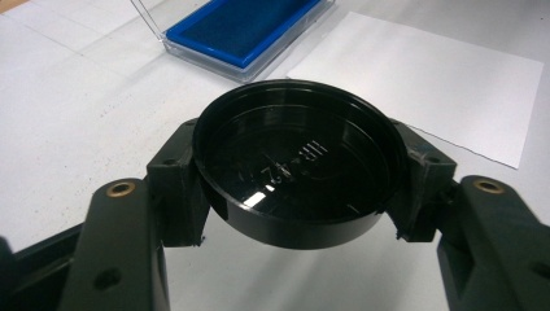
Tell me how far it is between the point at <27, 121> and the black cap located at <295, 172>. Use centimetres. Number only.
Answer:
21.2
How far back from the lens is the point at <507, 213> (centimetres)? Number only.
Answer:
6.3
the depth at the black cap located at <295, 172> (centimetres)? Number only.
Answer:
9.9
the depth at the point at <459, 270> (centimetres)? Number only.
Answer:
6.8
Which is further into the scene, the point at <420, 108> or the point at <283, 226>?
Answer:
point at <420, 108>
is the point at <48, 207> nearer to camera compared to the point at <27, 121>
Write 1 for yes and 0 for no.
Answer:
1
